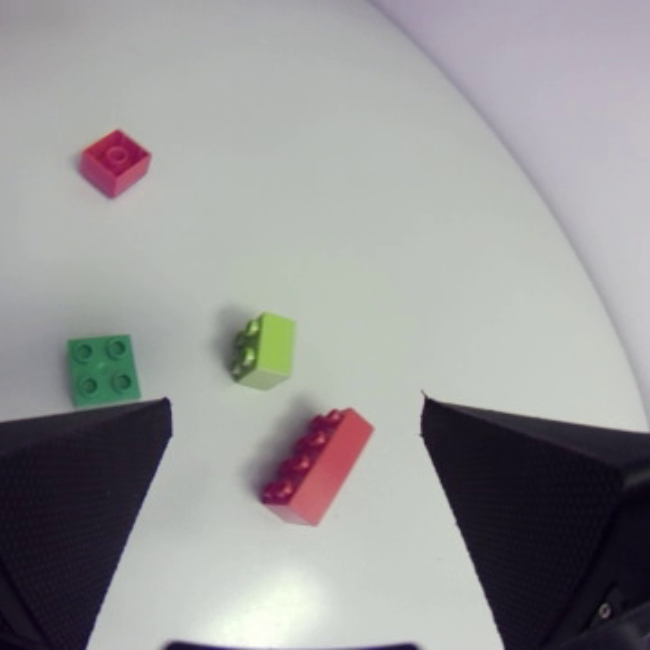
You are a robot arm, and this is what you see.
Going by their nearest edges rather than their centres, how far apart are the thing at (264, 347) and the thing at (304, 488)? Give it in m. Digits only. 0.027
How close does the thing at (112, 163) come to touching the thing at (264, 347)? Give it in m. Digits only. 0.109
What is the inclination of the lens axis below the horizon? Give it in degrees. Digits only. 52
